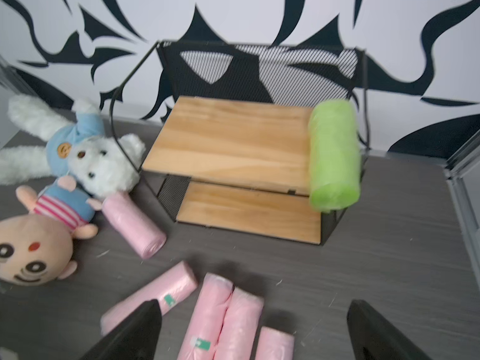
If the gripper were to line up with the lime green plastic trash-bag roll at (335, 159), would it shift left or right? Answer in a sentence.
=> The side of the gripper that the lime green plastic trash-bag roll at (335, 159) is on is the right.
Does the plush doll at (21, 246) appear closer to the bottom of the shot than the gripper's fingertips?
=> No.
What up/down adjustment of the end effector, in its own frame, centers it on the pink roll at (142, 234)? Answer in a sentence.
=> The up/down offset of the pink roll at (142, 234) from the tool axis, in the tool frame, is 14.6 cm down.
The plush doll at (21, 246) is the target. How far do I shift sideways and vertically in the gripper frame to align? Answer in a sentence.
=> The in-plane displacement from the gripper axis to the plush doll at (21, 246) amounts to 36.9 cm left and 13.1 cm down.
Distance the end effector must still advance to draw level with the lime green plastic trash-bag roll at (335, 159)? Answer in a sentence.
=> The gripper's remaining advance to be level with the lime green plastic trash-bag roll at (335, 159) is 15.2 cm.
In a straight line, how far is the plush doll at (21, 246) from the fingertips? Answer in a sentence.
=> Measured from the fingertips, the plush doll at (21, 246) is 43.5 cm away.
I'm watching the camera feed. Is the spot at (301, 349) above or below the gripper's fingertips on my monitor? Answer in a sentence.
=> The spot at (301, 349) appears below the gripper's fingertips in the picture.
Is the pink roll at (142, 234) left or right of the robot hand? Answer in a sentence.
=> Compared with the jaws, the pink roll at (142, 234) is off to the left.
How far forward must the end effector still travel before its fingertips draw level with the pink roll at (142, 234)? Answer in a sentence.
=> The forward offset of the pink roll at (142, 234) from the gripper's fingertips along the gripper's pointing direction is 24.0 cm.
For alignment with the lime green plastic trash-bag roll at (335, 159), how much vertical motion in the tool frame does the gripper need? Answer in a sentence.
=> The up/down move of the end effector in its own frame that lines it up with the lime green plastic trash-bag roll at (335, 159) is 1.6 cm up.
